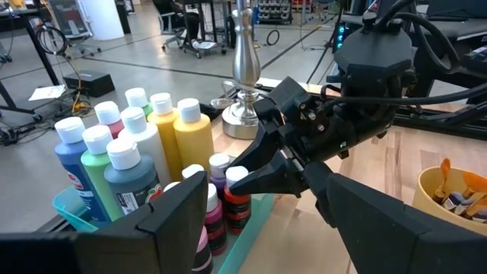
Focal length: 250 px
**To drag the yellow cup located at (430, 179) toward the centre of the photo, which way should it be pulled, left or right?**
Left.

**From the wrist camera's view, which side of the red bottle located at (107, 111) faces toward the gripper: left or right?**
Right.

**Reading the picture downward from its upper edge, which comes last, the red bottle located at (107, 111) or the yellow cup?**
The yellow cup.

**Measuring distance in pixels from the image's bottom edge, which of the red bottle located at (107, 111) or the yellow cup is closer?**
The yellow cup.

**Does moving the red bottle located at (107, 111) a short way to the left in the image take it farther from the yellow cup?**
Yes.

